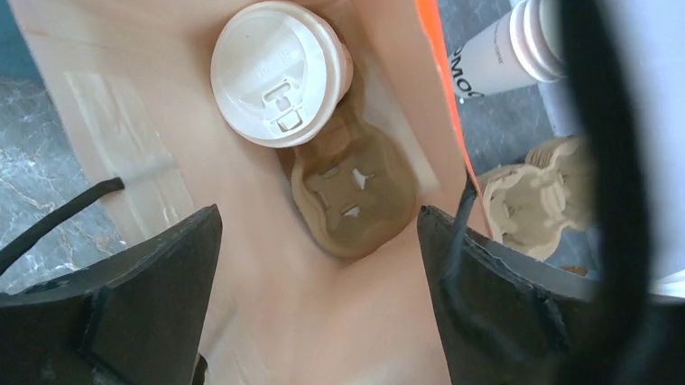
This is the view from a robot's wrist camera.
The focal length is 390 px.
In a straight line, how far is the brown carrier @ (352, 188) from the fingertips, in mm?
Around 161 millimetres, I'd say.
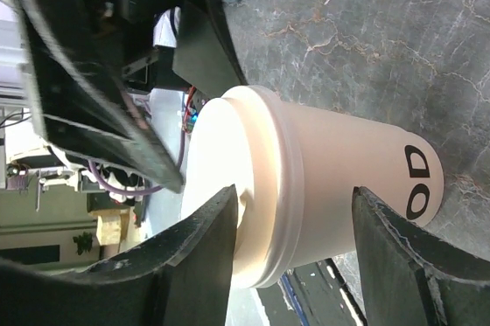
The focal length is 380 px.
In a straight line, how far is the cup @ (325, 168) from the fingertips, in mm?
Around 15 millimetres, I'd say.
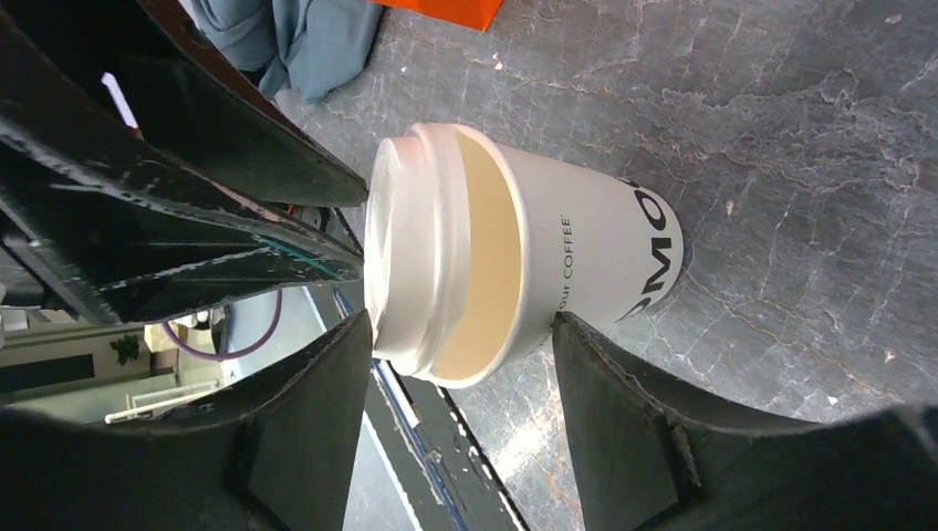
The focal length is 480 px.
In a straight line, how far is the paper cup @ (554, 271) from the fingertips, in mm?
Around 33 millimetres, I'd say.
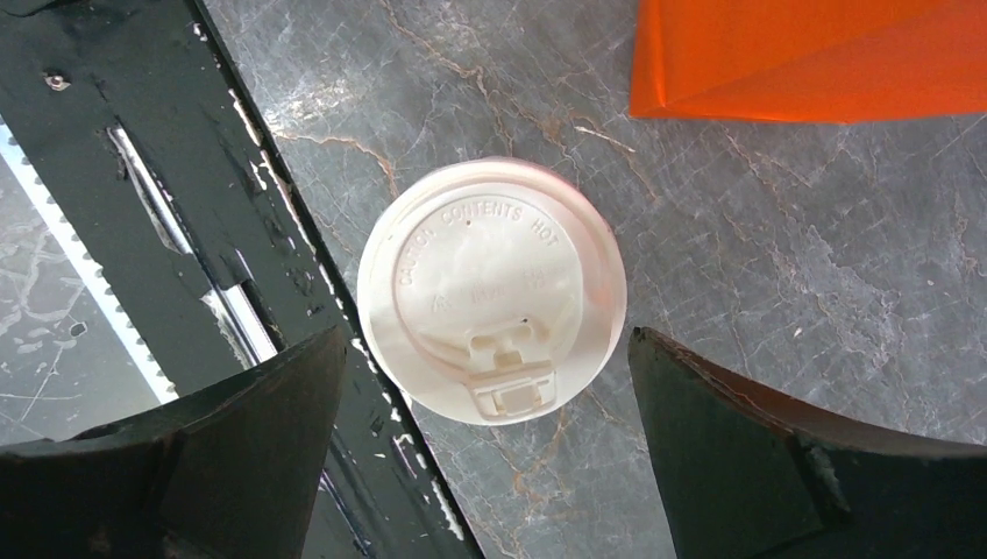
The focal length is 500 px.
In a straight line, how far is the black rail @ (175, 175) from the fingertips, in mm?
Around 214 millimetres, I'd say.
